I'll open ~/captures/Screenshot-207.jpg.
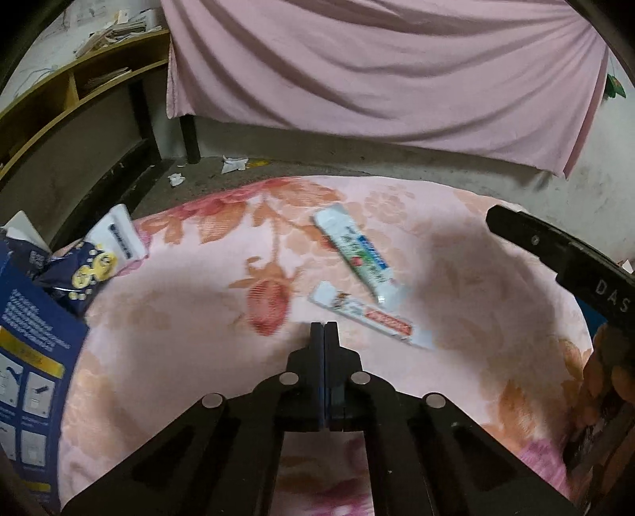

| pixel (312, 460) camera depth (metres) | 0.074 |
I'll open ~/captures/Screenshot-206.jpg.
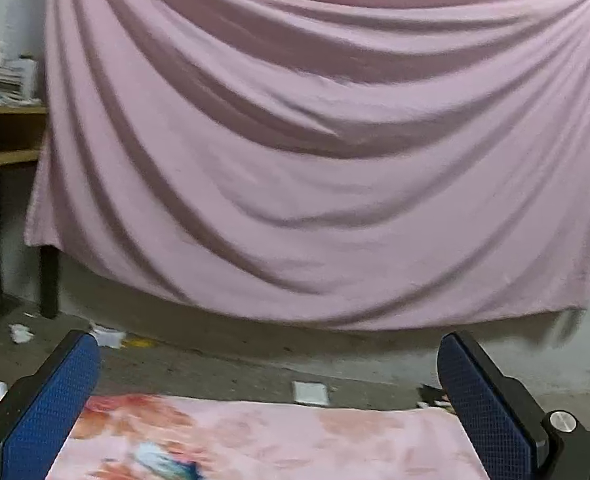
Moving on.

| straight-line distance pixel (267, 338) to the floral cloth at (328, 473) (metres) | 0.928 |
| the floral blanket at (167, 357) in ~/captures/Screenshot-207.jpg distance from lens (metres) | 0.093 |
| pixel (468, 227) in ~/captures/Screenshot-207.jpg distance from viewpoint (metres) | 0.171 |
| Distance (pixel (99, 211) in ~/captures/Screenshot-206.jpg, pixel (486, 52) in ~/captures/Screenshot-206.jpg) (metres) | 1.123 |
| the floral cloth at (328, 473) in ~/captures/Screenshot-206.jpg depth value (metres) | 0.276 |
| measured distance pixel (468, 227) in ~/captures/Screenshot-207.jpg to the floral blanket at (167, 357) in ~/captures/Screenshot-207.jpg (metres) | 0.223 |
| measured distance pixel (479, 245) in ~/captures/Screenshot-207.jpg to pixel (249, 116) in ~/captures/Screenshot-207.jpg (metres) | 0.873 |
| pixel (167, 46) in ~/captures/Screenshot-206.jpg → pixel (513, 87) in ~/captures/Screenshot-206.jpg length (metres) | 0.931 |
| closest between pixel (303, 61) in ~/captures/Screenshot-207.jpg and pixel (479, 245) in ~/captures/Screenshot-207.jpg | pixel (479, 245) in ~/captures/Screenshot-207.jpg |
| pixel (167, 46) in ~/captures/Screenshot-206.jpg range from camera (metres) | 0.915 |
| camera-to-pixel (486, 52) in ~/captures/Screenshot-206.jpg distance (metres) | 0.904 |
